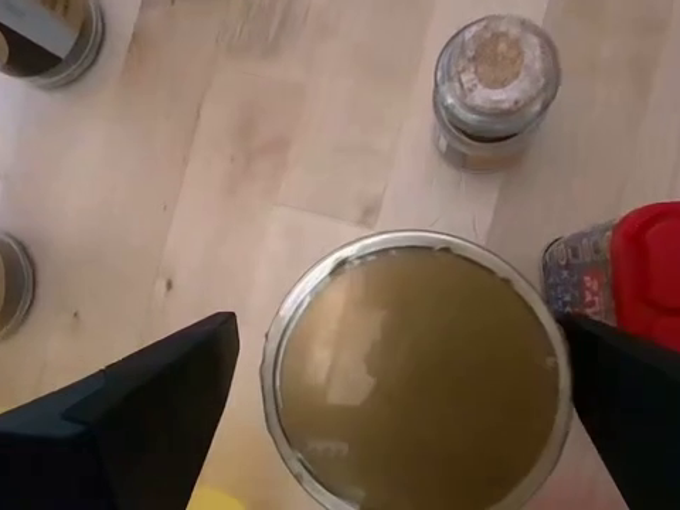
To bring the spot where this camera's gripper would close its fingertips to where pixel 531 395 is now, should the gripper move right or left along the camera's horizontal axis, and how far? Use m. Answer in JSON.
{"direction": "right", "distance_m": 0.021}

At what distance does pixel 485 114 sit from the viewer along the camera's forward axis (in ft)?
0.466

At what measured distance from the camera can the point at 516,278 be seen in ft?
0.273

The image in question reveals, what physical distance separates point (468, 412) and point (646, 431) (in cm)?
3.0

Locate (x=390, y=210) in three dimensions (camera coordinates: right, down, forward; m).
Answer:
(0.022, -0.019, 0.200)

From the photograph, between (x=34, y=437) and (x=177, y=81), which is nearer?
(x=34, y=437)

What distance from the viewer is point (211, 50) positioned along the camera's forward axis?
0.724 feet

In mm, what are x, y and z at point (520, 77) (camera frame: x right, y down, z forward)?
(54, -54, 137)

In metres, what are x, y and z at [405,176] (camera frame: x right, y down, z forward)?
(0.029, -0.034, 0.199)

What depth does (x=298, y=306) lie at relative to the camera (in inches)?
3.56

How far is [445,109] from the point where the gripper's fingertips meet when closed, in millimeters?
81

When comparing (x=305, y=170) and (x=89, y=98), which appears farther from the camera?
(x=89, y=98)

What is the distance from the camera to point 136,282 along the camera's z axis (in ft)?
0.722

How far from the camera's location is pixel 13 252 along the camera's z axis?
0.224 metres

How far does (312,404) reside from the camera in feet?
0.287

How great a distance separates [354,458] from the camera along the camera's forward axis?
3.38 inches

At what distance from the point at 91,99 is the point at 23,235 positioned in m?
0.076

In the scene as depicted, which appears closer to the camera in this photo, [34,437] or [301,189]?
[34,437]

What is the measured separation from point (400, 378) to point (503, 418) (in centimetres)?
2.0

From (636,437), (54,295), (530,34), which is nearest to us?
(636,437)

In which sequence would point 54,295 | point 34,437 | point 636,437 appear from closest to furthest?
point 34,437, point 636,437, point 54,295

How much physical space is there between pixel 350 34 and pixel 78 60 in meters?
0.132

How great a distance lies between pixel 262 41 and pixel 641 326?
0.633ft

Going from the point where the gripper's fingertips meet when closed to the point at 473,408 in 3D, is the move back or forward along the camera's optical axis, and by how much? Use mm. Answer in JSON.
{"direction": "back", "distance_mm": 26}

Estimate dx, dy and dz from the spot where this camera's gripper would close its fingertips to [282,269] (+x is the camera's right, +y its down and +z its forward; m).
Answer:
(-0.039, -0.013, 0.098)

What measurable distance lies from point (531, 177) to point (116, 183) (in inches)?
7.55

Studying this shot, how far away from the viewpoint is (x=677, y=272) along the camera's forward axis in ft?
0.342
